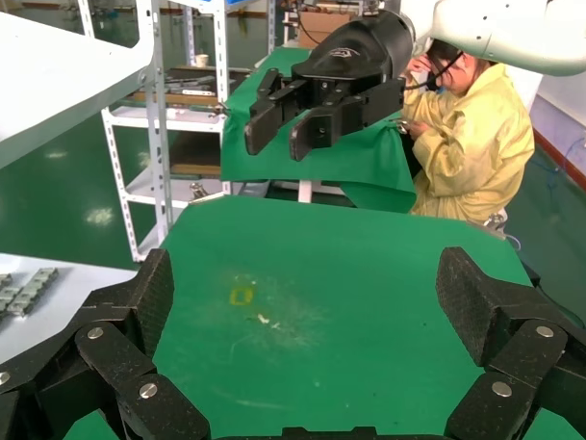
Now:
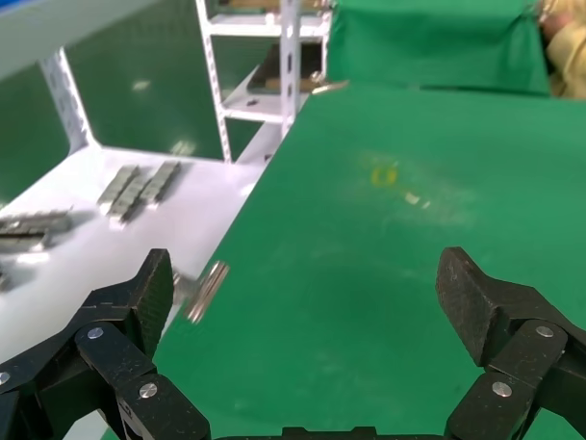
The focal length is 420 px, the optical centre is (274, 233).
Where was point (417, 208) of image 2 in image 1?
[267, 328]
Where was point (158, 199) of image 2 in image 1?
[26, 312]
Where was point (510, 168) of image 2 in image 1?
[354, 283]
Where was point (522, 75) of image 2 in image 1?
[392, 175]
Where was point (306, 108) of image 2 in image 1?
[181, 219]
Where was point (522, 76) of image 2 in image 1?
[392, 176]
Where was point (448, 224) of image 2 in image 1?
[293, 345]
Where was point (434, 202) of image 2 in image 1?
[283, 322]
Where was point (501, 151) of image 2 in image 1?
[348, 266]
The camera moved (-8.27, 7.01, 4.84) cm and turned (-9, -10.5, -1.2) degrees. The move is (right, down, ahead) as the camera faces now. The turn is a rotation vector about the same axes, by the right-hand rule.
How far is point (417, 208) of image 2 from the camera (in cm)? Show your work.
Same point in image 1: (267, 328)
Lens distortion: small
Corrected for the turn = (267, 328) rotated by (9, 10.5, 1.2) degrees = (343, 262)
Shift in x = 343 - 417 = -74 px
Pixels from centre = 343 - 274 = 69 px
Depth = (focal length · move right - pixels from centre · move ahead) / shift = (420 · (-8.27) - 69 · 4.84) / (-74) = (-3473.4 - 333.96) / (-74) = -3807.36 / (-74) = 51.5 cm
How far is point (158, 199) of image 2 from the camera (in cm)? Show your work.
Same point in image 1: (26, 312)
Lens distortion: small
Corrected for the turn = (26, 312) rotated by (9, 10.5, 1.2) degrees = (123, 237)
Shift in y = 237 - 199 = 38 px
Pixels from centre = 237 - 233 = 4 px
Depth = (focal length · move down - pixels from centre · move ahead) / shift = (420 · 7.01 - 4 · 4.84) / 38 = (2944.2 - 19.36) / 38 = 2924.84 / 38 = 77.0 cm
